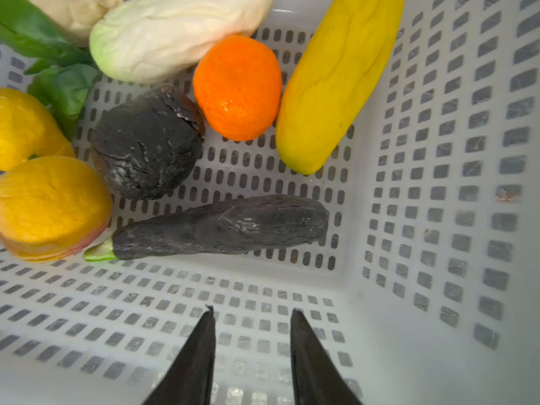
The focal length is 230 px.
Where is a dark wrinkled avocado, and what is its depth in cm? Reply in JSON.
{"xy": [148, 134], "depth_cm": 13.6}
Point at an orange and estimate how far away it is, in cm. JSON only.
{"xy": [238, 79], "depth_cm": 13.6}
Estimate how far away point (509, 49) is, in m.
0.090
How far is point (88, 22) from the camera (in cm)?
15.3
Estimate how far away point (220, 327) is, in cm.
13.4
